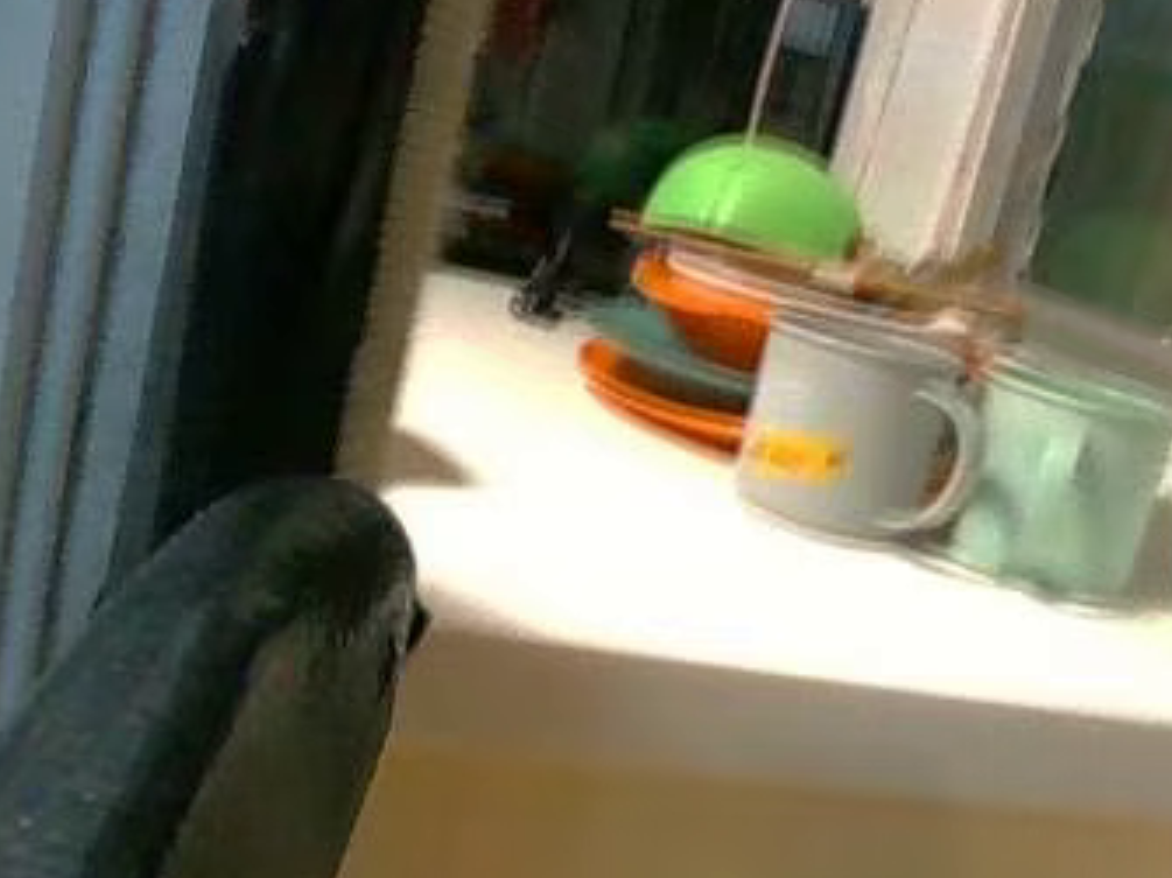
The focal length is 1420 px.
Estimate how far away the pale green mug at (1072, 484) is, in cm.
55.8
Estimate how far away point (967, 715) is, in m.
0.409
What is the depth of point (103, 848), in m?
0.060
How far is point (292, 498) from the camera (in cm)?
9.4
